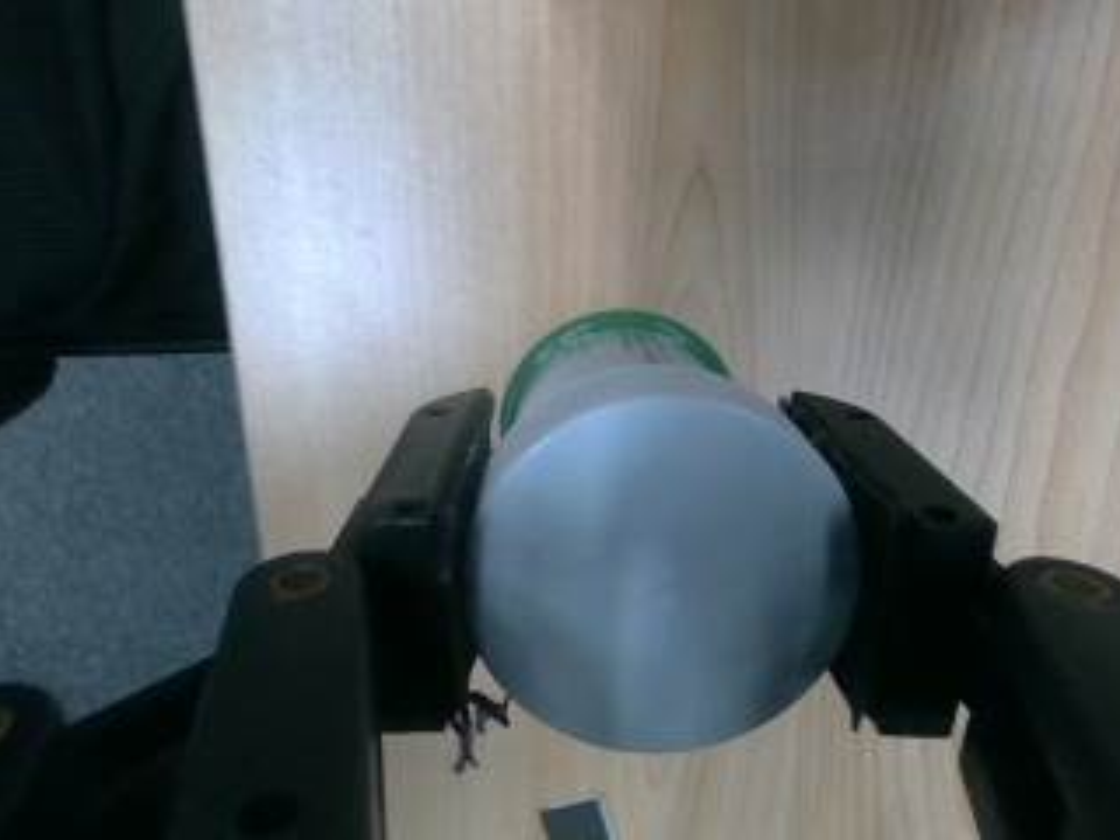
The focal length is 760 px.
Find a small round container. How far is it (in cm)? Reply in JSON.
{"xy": [663, 551], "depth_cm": 7.6}
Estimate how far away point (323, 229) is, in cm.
20.1
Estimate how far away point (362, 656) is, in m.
0.061
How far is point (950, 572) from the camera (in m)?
0.073
